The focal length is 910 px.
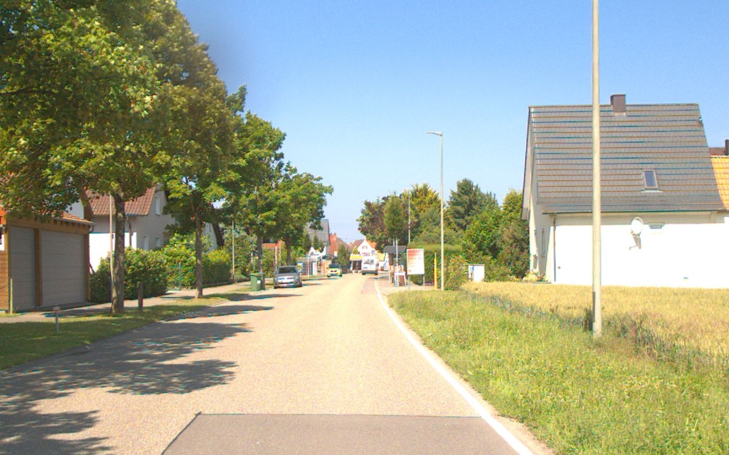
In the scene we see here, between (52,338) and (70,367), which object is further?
(52,338)

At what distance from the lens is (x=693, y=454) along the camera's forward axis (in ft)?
21.9

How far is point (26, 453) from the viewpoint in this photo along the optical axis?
24.2ft

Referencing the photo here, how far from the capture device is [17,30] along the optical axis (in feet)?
52.7

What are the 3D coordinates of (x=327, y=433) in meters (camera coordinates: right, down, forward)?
(-0.33, 1.78, 8.22)

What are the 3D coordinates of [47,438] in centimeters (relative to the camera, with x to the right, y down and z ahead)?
(-282, 179, 808)

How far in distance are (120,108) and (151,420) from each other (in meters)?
7.59

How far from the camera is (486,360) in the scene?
12.9 metres

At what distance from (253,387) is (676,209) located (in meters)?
40.3

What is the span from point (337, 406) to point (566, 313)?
11.4 m

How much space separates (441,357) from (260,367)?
3532 millimetres

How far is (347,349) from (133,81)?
5.71 metres

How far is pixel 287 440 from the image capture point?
26.0 ft

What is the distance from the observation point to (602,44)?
15456 millimetres

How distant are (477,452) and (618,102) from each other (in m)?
46.7

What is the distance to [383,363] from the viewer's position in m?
13.9

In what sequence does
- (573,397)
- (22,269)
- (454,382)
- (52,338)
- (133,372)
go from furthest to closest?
1. (22,269)
2. (52,338)
3. (133,372)
4. (454,382)
5. (573,397)

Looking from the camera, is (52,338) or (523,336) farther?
(52,338)

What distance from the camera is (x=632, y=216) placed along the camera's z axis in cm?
4773

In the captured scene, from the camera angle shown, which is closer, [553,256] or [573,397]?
[573,397]

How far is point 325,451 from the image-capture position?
24.3 feet

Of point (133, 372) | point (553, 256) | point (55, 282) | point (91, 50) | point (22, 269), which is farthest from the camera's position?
point (553, 256)

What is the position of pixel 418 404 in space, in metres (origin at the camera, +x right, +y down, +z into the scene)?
(0.59, 1.85, 9.90)
